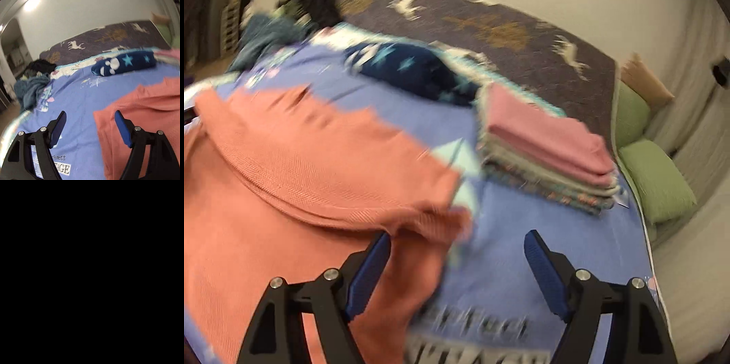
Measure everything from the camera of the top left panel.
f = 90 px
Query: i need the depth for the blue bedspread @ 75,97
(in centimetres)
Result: 44 cm
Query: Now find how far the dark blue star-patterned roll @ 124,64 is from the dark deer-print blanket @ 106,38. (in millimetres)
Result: 769 mm
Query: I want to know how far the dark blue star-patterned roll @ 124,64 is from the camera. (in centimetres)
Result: 38 cm
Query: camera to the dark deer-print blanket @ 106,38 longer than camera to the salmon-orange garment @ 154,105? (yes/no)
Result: yes
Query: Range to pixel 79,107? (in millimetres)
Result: 327 mm
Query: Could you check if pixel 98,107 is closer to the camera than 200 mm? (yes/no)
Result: no
